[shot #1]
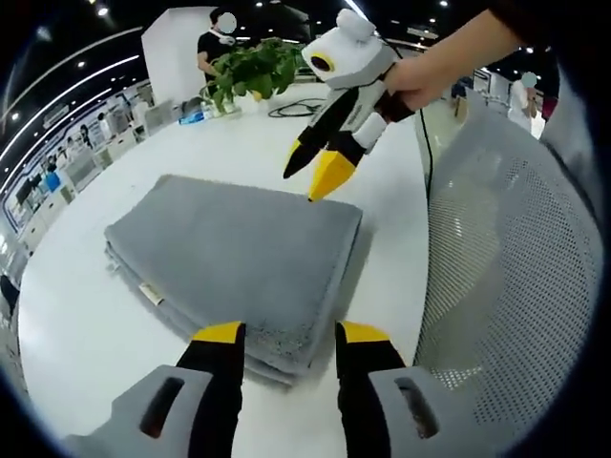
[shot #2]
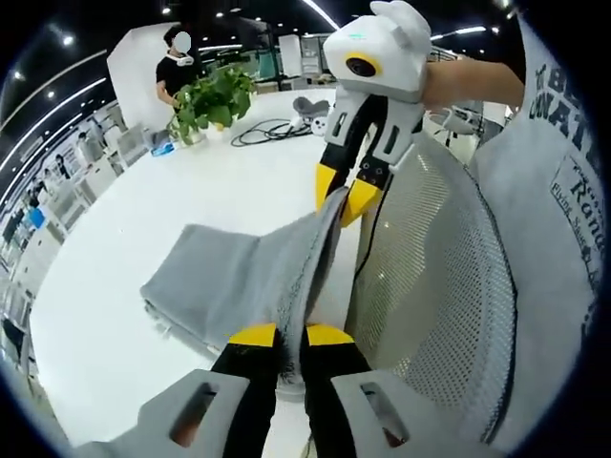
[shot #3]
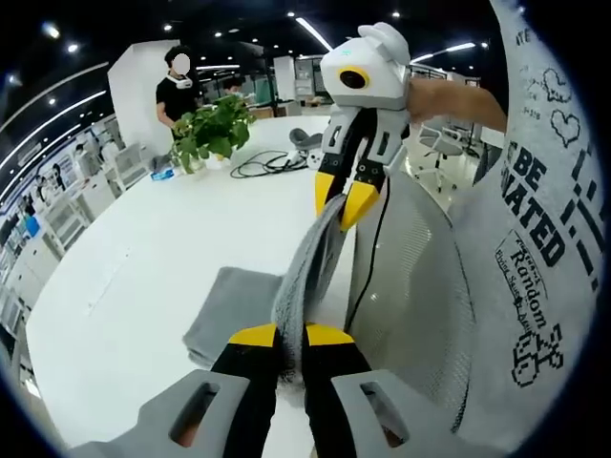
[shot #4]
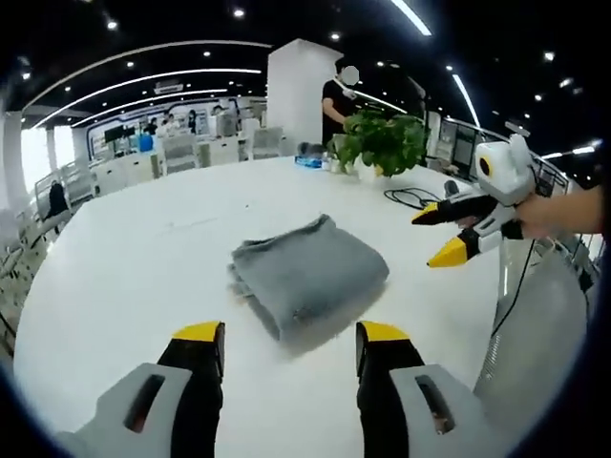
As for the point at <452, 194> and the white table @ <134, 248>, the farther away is the point at <452, 194>.
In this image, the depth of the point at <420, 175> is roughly 111.4 centimeters.
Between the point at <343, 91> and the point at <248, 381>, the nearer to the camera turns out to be the point at <248, 381>.
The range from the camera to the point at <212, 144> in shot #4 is 230.5 centimeters.
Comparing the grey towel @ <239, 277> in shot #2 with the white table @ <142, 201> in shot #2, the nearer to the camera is the grey towel.
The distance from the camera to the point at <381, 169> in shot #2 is 14.7 centimeters.
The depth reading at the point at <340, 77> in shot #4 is 134.7 centimeters.
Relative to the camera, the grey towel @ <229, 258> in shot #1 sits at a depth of 17.7 centimeters.
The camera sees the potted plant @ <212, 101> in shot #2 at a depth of 56.7 centimeters.
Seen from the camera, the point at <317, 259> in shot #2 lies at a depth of 12.6 centimeters.
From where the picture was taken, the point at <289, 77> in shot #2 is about 268.4 centimeters away.
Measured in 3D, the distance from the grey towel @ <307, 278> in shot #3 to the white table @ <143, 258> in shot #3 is 52.1 centimeters.
